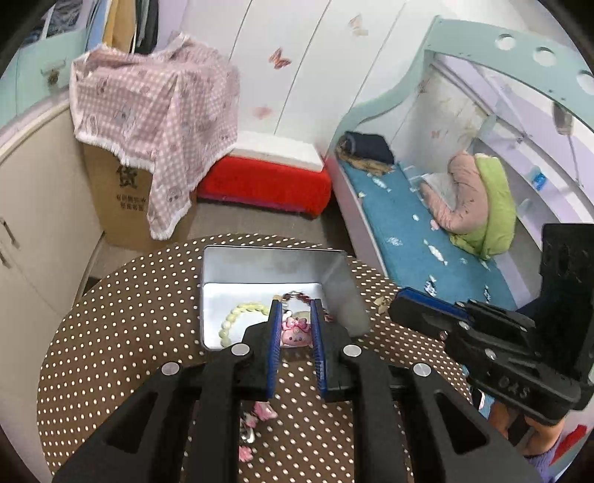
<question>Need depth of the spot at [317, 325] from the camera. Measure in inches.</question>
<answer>3.9</answer>
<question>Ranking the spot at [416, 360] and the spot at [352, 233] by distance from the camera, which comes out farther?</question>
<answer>spot at [352, 233]</answer>
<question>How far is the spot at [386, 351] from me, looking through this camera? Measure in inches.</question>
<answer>9.9</answer>
